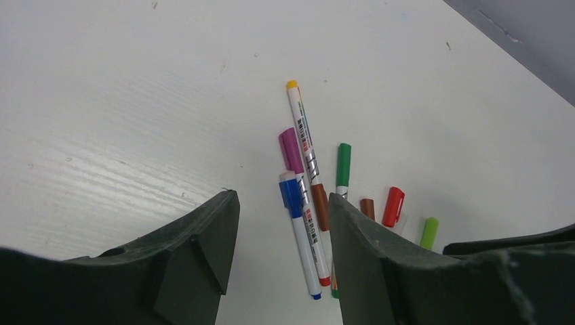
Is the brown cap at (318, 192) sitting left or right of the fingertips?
Relative to the gripper, the brown cap at (318, 192) is on the right.

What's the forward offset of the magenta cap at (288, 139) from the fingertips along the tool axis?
The forward offset of the magenta cap at (288, 139) from the gripper's fingertips along the tool axis is 0.100 m.

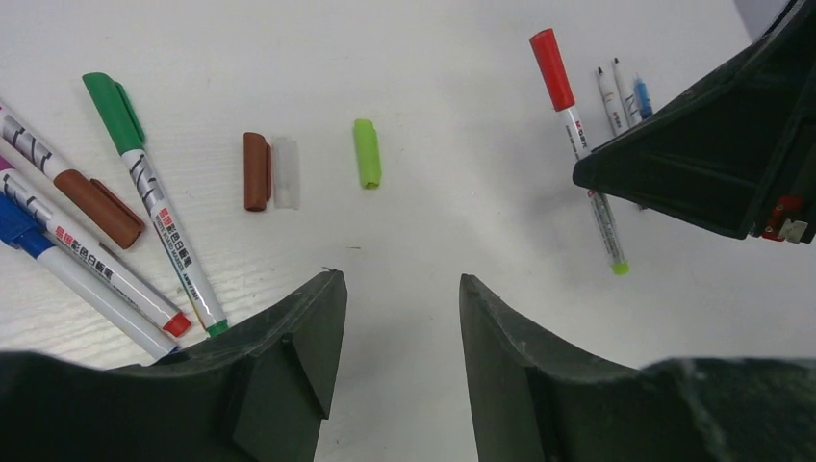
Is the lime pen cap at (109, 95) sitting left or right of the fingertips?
Relative to the gripper, the lime pen cap at (109, 95) is on the left.

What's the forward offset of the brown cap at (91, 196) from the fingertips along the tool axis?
The forward offset of the brown cap at (91, 196) from the gripper's fingertips along the tool axis is 0.047 m.

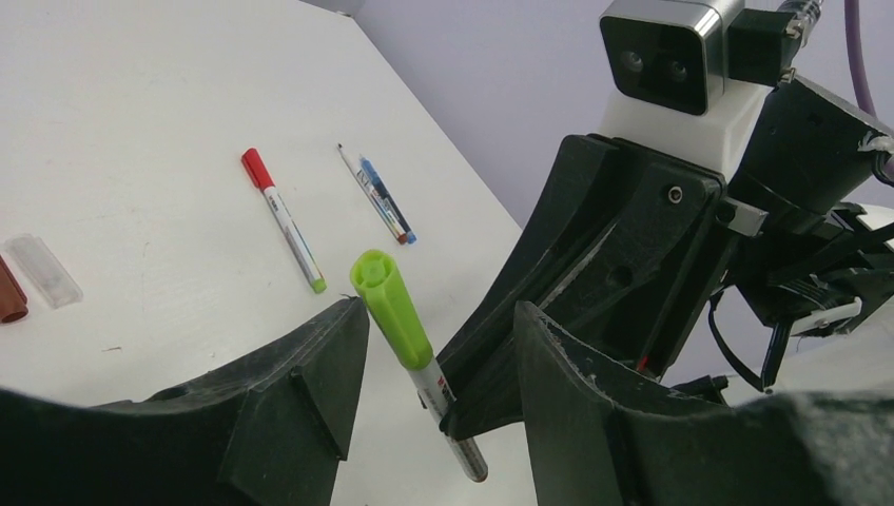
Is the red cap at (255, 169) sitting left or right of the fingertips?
Relative to the gripper, the red cap at (255, 169) is on the left.

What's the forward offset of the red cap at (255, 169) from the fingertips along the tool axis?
The forward offset of the red cap at (255, 169) from the gripper's fingertips along the tool axis is 0.213 m.

